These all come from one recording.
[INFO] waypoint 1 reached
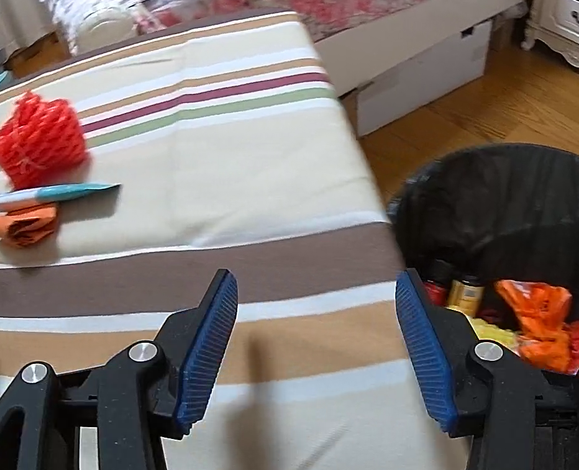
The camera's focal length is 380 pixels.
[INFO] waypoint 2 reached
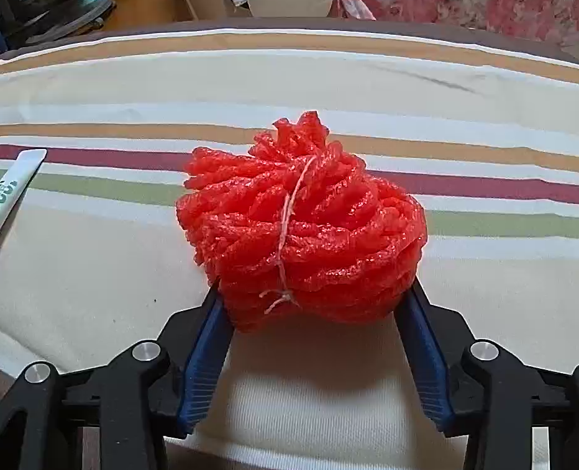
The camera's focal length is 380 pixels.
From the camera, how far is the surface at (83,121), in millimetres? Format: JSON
{"estimate_mm": 204}
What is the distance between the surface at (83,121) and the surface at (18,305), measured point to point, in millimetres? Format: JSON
{"estimate_mm": 121}
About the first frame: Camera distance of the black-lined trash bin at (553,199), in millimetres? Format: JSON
{"estimate_mm": 268}
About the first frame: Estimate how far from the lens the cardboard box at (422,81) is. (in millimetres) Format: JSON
{"estimate_mm": 1082}
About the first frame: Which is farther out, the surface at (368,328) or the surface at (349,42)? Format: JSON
{"estimate": "surface at (349,42)"}
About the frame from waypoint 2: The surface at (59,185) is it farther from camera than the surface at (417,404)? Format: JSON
{"estimate": true}
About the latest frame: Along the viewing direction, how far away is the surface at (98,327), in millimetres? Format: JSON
{"estimate_mm": 134}
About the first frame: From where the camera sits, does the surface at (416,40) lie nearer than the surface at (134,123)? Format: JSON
{"estimate": false}
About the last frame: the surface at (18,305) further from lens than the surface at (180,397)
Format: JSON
{"estimate": true}
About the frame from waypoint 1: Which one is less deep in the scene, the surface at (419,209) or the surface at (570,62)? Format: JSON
{"estimate": "surface at (419,209)"}
